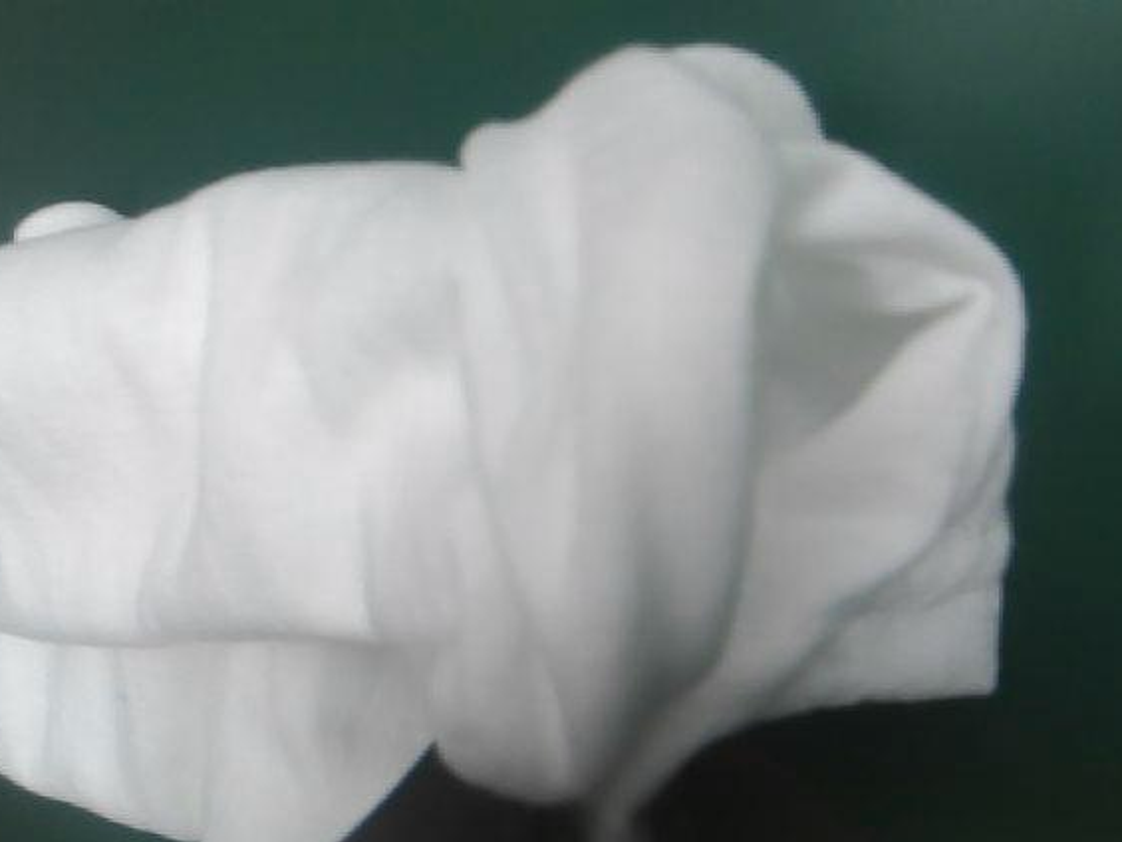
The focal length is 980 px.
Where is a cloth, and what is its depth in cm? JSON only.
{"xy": [537, 398], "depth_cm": 9.3}
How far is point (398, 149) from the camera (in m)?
0.135
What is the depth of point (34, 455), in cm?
14.3
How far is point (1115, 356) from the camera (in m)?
0.095
